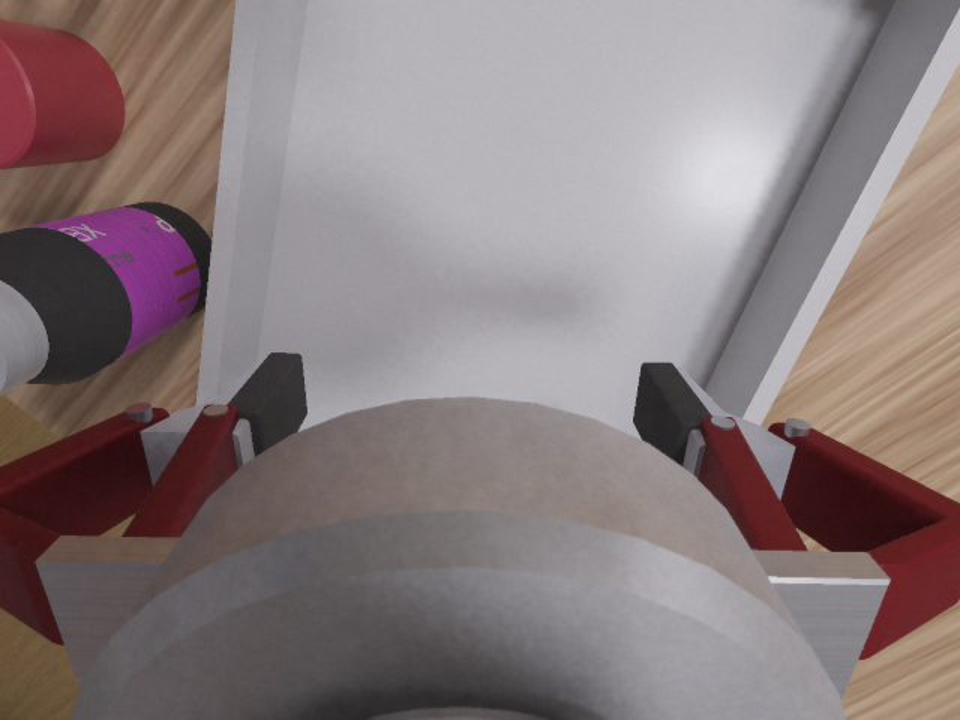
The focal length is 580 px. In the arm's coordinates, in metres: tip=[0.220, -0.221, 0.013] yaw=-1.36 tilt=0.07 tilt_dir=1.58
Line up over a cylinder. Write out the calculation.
Cylinder: at (54, 98)
Going straight down, the gripper lands at: (486, 308)
Offset right in the picture ≈ -0.125 m
Offset up in the picture ≈ 0.067 m
Picture right, in the arm's axes = (cos(yaw), sin(yaw)) = (cos(-1.36), sin(-1.36)) = (0.209, -0.978)
Picture up, in the arm's axes = (-sin(yaw), cos(yaw)) = (0.978, 0.209)
Move = offset right * picture right + offset up * picture up = -0.125 * (0.209, -0.978) + 0.067 * (0.978, 0.209) = (0.039, 0.136) m
Target = tip + move = (0.220, -0.221) + (0.039, 0.136) = (0.259, -0.085) m
Length of the move = sqrt(0.039^2 + 0.136^2) = 0.141 m
Already lined up (within 0.02 m)? 0.141 >= 0.02, so no
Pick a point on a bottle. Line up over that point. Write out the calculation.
Bottle: at (96, 290)
Going straight down, the gripper lands at: (486, 308)
Offset right in the picture ≈ -0.102 m
Offset up in the picture ≈ 0.019 m
Picture right, in the arm's axes = (cos(yaw), sin(yaw)) = (cos(-1.36), sin(-1.36)) = (0.209, -0.978)
Picture up, in the arm's axes = (-sin(yaw), cos(yaw)) = (0.978, 0.209)
Move = offset right * picture right + offset up * picture up = -0.102 * (0.209, -0.978) + 0.019 * (0.978, 0.209) = (-0.003, 0.104) m
Target = tip + move = (0.220, -0.221) + (-0.003, 0.104) = (0.217, -0.117) m
Length of the move = sqrt((-0.003)^2 + 0.104^2) = 0.104 m
Already lined up (within 0.02 m)? 0.104 >= 0.02, so no
